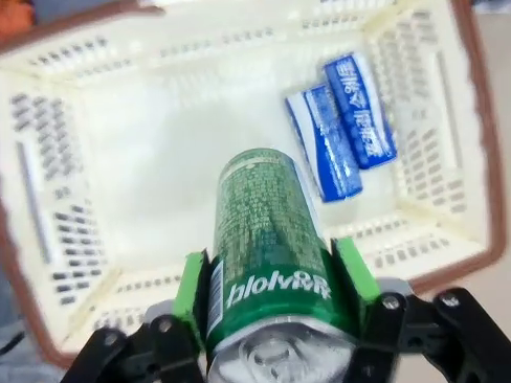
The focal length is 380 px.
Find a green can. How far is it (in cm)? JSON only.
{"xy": [281, 327], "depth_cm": 10.2}
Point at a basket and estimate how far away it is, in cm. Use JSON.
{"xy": [113, 112], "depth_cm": 42.9}
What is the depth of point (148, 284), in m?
0.39
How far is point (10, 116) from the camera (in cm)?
26.4
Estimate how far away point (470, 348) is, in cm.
8.1
